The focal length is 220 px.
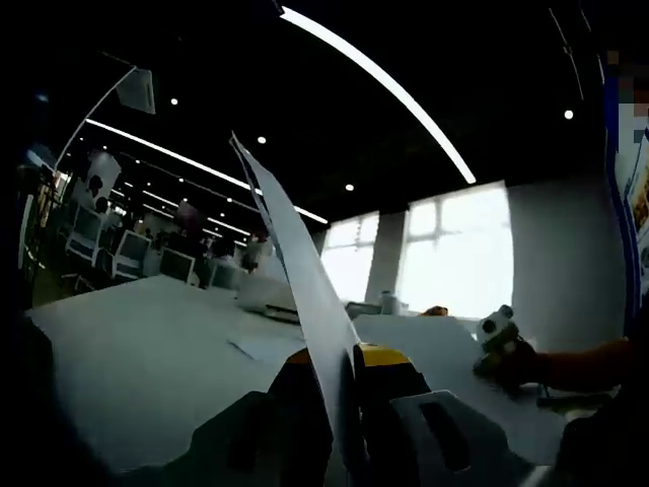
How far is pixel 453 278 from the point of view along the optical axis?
239.9 cm

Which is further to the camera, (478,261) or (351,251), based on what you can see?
(351,251)

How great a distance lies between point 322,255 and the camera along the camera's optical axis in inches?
202.53

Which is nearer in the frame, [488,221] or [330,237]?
[488,221]

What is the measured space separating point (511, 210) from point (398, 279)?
6.258 feet

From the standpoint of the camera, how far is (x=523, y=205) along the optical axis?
184.9cm

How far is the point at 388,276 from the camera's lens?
3.283 m

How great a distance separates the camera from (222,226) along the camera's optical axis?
522.6 centimetres

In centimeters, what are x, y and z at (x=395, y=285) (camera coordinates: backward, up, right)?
(-309.7, -60.3, 78.5)

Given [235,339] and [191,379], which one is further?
[235,339]

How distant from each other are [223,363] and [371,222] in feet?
13.195

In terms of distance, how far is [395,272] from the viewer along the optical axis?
3191 mm

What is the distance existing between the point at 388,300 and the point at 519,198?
212.3 centimetres

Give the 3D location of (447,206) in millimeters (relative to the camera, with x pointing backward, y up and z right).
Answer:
(-2835, 565, 1523)

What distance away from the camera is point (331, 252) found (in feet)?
16.107

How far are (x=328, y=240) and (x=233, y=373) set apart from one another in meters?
5.008

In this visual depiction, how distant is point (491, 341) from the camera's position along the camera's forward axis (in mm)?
283
